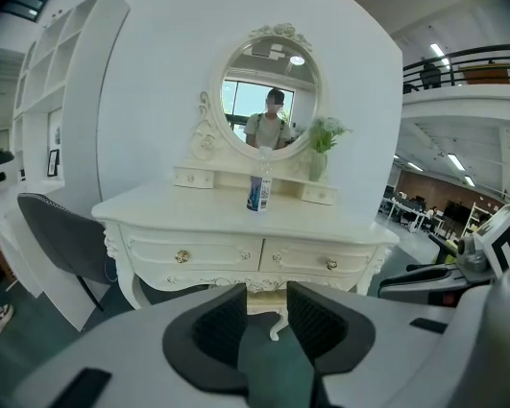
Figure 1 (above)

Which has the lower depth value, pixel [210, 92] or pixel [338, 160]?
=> Pixel [210, 92]
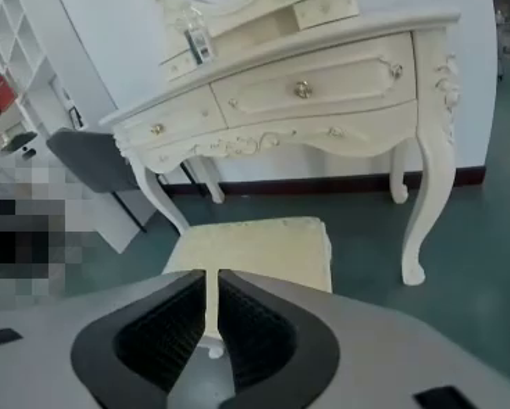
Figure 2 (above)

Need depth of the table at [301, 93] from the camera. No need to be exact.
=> 34 centimetres
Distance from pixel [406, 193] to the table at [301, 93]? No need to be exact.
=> 80 centimetres
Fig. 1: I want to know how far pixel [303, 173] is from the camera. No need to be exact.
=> 66 centimetres
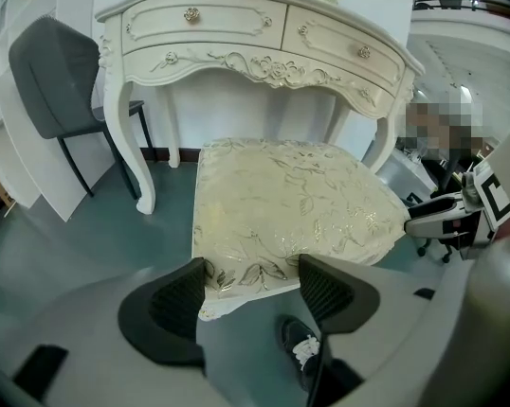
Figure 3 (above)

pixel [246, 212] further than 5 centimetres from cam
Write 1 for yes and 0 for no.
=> 1
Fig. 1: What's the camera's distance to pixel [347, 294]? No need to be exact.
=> 7 centimetres
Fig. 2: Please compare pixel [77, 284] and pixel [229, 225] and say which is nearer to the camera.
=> Pixel [229, 225]
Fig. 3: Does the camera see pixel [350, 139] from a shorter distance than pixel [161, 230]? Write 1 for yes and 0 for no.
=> 0
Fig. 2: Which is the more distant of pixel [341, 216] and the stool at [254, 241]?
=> Pixel [341, 216]
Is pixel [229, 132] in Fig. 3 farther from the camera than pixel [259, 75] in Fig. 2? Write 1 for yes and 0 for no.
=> 1
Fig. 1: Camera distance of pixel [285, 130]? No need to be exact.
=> 64 centimetres
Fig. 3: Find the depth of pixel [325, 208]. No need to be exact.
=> 13 centimetres
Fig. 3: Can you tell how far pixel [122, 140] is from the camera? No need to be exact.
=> 32 centimetres
